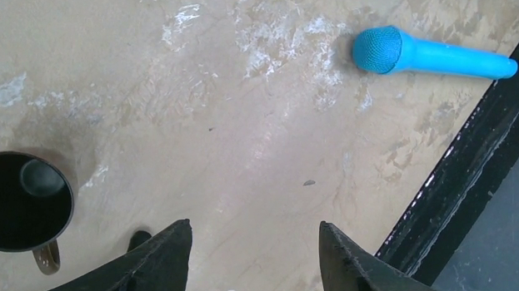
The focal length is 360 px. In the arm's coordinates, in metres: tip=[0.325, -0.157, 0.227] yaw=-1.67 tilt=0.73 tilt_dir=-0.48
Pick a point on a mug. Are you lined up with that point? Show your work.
Mug: at (12, 193)
Where the gripper would land if lowered vertically: (191, 159)
Gap right in the image ≈ -0.143 m
Gap up in the image ≈ -0.018 m
Image right, in the arm's axes = (cos(yaw), sin(yaw)) = (cos(-1.67), sin(-1.67)) = (-0.099, -0.995)
Image up, in the arm's axes = (-sin(yaw), cos(yaw)) = (0.995, -0.099)
Move = gap right × image right + gap up × image up = -0.143 × (-0.099, -0.995) + (-0.018) × (0.995, -0.099) = (-0.004, 0.144) m
New position = tip + move = (0.325, -0.157) + (-0.004, 0.144) = (0.321, -0.013) m
Length of the move = √((-0.004)² + 0.144²) = 0.144 m
Lined up (within 0.02 m)? 0.144 ≥ 0.02, so no
